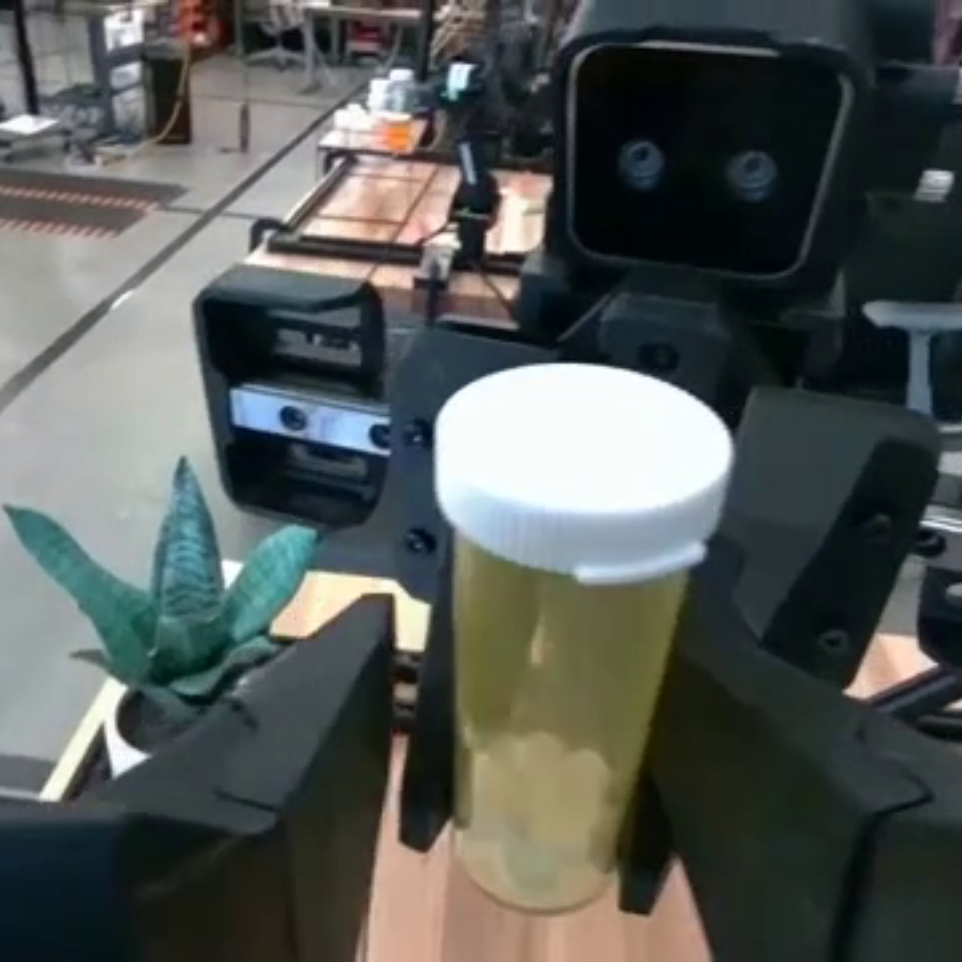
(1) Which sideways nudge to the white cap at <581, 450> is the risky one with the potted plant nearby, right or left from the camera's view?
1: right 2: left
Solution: 2
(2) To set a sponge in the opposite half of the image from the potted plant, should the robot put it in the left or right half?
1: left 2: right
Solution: 2
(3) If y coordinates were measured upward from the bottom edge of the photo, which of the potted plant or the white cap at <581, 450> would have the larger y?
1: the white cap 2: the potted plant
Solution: 1
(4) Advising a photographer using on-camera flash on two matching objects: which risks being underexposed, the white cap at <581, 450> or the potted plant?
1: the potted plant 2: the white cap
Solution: 1
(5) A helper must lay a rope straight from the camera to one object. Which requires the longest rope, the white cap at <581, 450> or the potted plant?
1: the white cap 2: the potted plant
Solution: 2
